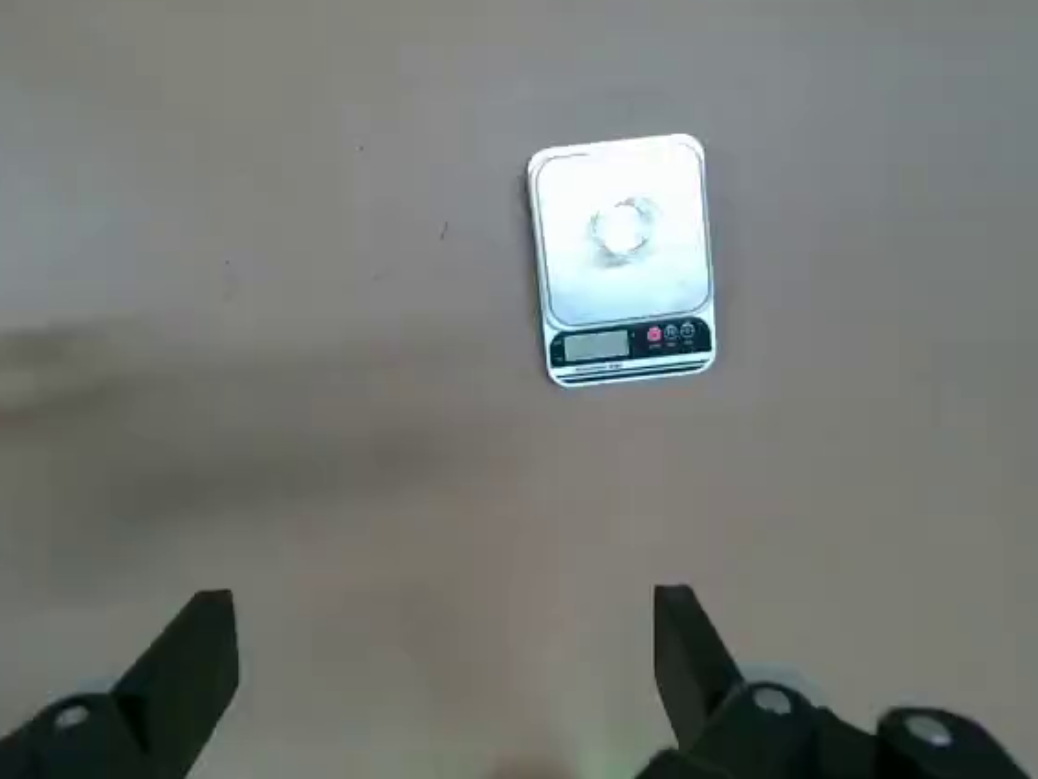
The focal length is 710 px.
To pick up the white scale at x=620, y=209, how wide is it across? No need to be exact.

14 cm

